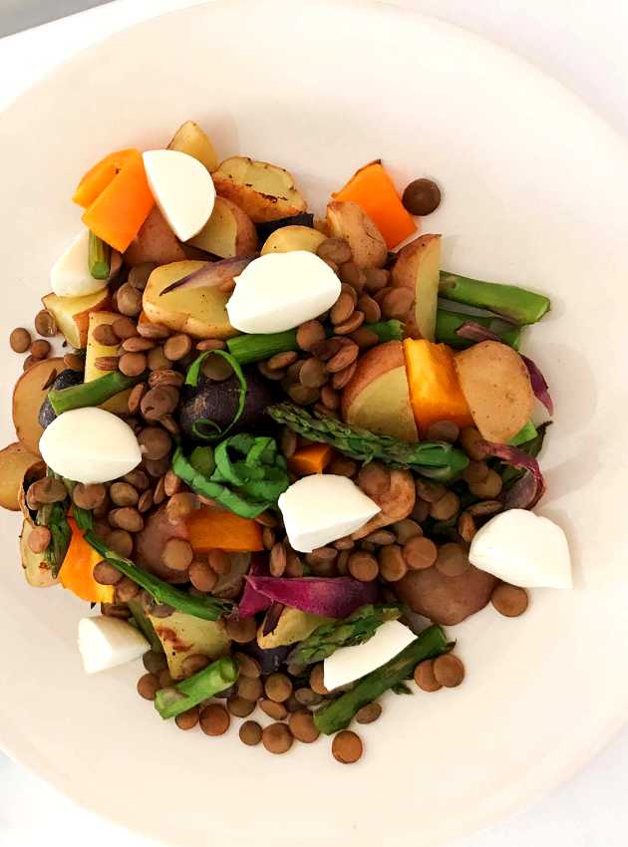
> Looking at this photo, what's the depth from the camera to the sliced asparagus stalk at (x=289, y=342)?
About 400 millimetres
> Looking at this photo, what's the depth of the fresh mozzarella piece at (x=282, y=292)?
About 385 millimetres
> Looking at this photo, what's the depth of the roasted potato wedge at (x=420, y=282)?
About 400 millimetres
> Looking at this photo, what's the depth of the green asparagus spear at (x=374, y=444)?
About 390 millimetres
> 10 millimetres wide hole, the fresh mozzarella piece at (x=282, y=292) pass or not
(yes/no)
No
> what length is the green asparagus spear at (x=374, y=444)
About 62 millimetres
